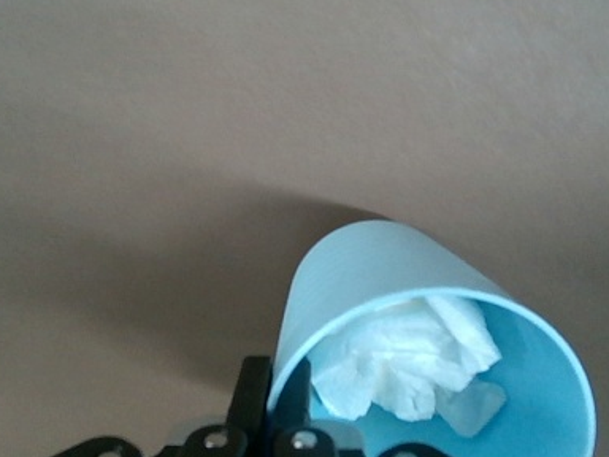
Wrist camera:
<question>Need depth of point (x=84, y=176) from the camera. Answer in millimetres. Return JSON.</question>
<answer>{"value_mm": 204}</answer>
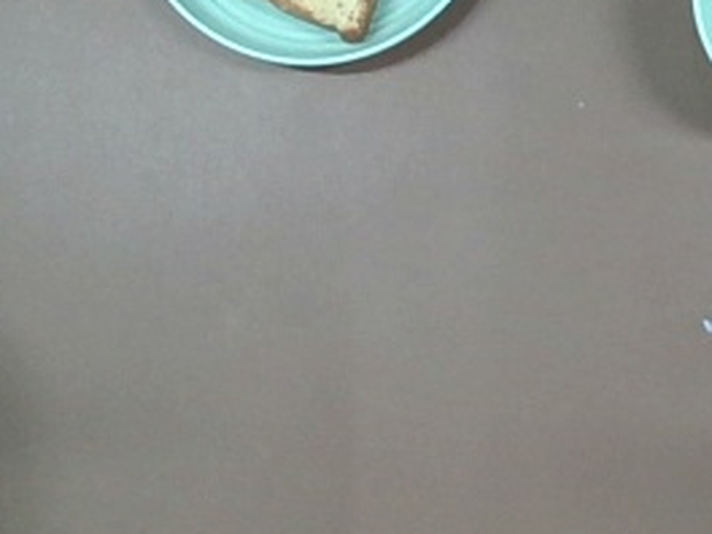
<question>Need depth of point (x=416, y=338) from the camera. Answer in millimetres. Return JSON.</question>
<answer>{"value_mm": 570}</answer>
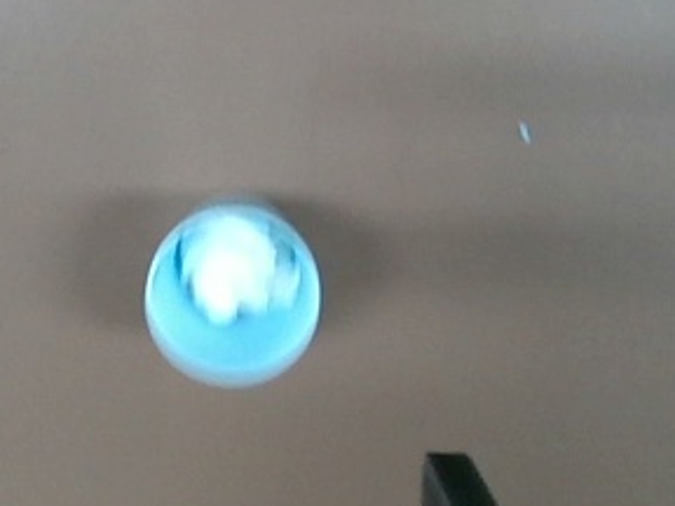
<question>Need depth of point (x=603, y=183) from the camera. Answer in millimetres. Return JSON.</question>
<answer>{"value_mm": 496}</answer>
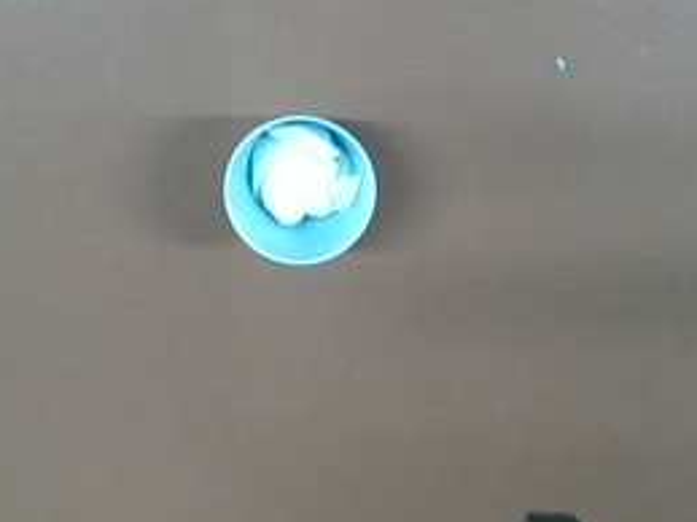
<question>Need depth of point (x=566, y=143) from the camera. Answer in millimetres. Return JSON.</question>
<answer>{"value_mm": 617}</answer>
